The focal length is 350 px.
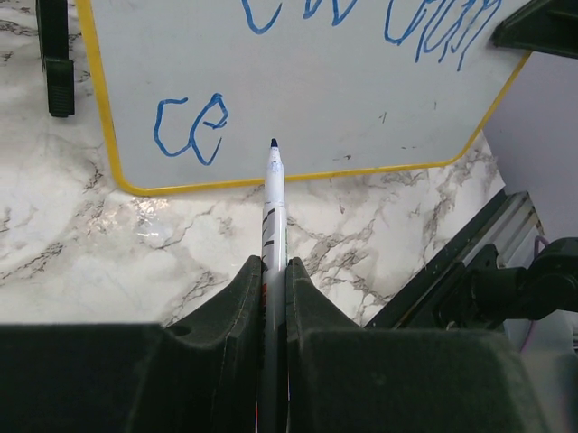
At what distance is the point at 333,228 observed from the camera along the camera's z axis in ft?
1.116

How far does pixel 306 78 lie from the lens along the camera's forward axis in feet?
0.703

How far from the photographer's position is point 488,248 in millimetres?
519

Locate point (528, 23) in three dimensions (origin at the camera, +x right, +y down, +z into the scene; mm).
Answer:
(160, -133, 235)

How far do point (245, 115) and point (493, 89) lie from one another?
20.5 cm

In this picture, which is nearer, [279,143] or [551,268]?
[279,143]

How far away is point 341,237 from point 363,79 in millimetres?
157

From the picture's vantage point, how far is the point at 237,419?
7.5 cm

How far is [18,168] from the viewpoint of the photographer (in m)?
0.198

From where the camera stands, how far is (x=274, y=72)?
204mm

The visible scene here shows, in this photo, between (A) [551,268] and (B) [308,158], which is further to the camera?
(A) [551,268]

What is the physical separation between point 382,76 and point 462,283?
0.323 metres

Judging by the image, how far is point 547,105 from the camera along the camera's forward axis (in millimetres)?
586

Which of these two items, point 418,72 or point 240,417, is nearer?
point 240,417

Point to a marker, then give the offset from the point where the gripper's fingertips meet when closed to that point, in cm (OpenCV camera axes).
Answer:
(273, 207), offset (-0.1, -2.4, -0.7)

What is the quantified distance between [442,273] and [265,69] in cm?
35.9

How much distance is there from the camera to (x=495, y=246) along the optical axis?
1.758 feet

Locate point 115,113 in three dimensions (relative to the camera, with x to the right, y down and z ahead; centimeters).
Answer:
(-9.4, -5.8, 18.8)
